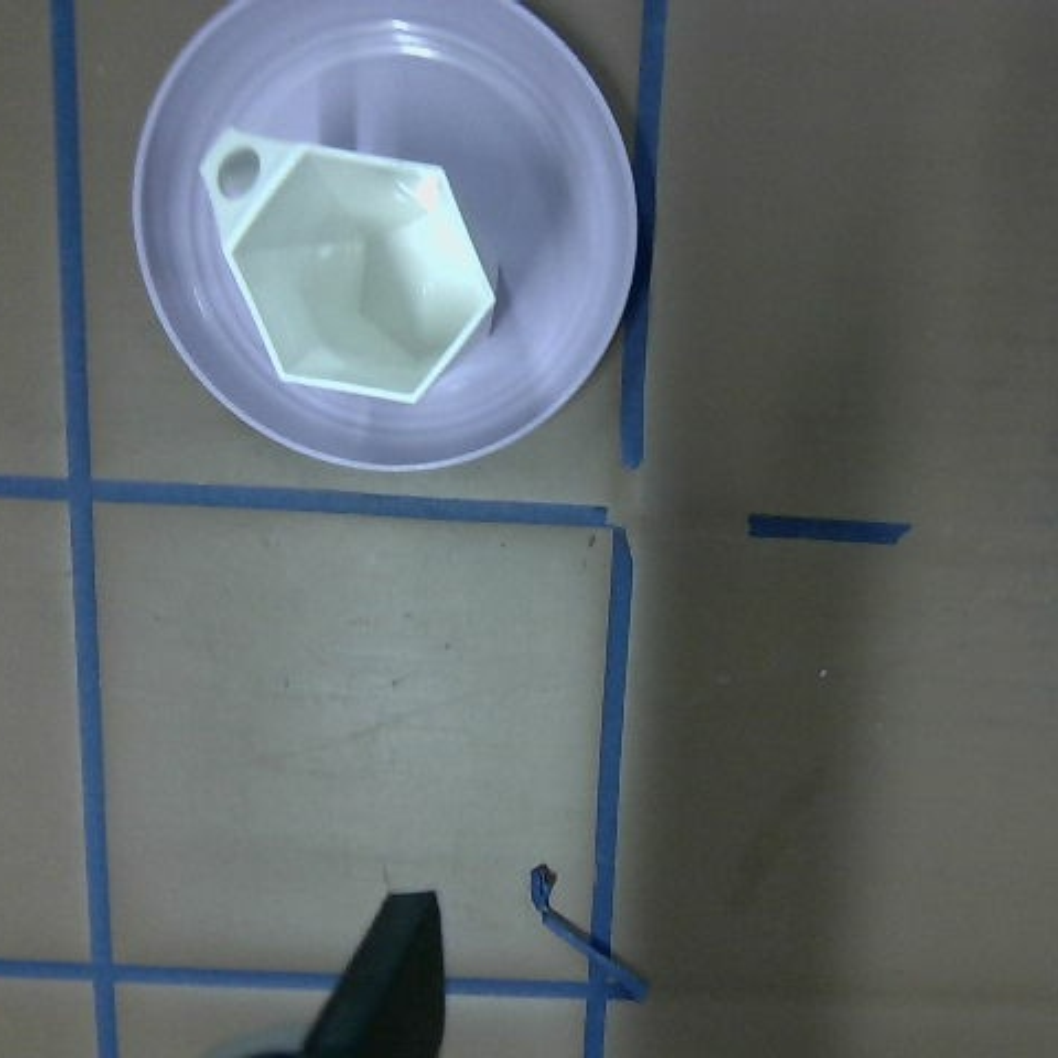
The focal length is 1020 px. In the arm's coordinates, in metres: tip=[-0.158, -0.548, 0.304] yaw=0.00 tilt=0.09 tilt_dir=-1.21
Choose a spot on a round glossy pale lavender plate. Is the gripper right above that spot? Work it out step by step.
Round glossy pale lavender plate: at (466, 87)
Where the gripper would land: (686, 533)
Offset right in the picture: about -0.089 m
Offset up in the picture: about 0.188 m
Picture right, in the arm's axes = (cos(yaw), sin(yaw)) = (cos(0.00), sin(0.00)) = (1.000, 0.000)
Picture up, in the arm's axes = (-sin(yaw), cos(yaw)) = (0.000, 1.000)
Move = offset right * picture right + offset up * picture up = -0.089 * (1.000, 0.000) + 0.188 * (0.000, 1.000) = (-0.089, 0.188) m
Target = tip + move = (-0.158, -0.548) + (-0.089, 0.188) = (-0.247, -0.360) m
Length of the move = sqrt((-0.089)^2 + 0.188^2) = 0.208 m
Lined up (within 0.02 m)? 0.208 >= 0.02, so no
